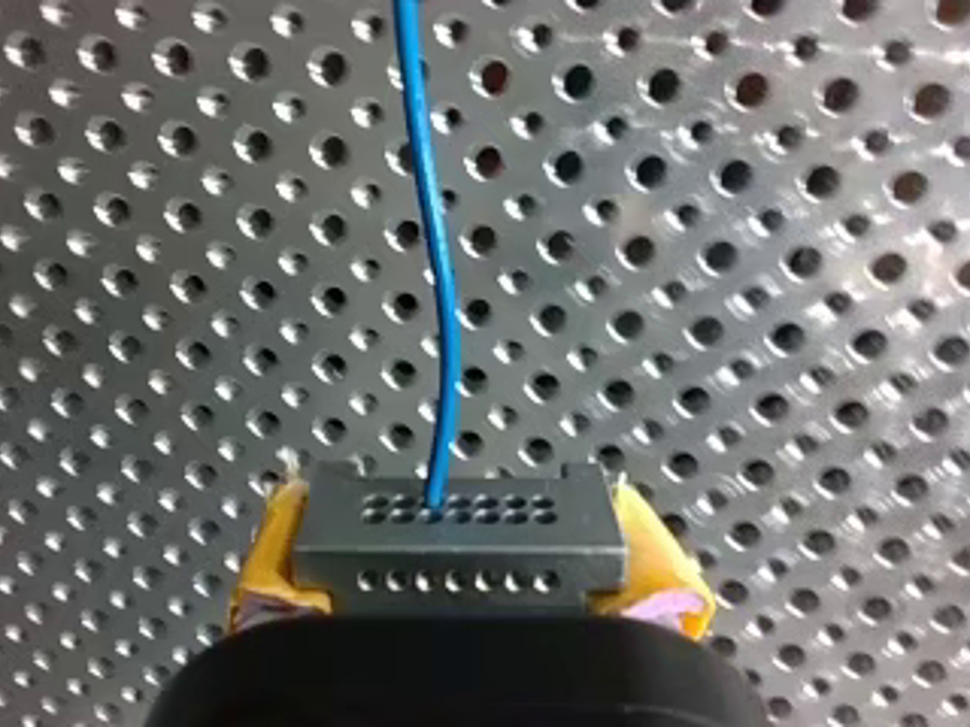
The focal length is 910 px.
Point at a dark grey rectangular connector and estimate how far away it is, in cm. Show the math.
Location: (519, 549)
Edge pixels: (298, 538), (622, 541)
Apparent size = sqrt((622 - 298)^2 + (541 - 538)^2) = 324 px
Physical size: about 4.0 cm
Distance from the camera = focal length * physical size / apparent size = 910 * 4.0 / 324 = 11.2 cm
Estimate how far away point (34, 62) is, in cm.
23.7
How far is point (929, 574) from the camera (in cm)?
25.7
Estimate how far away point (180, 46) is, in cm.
23.0
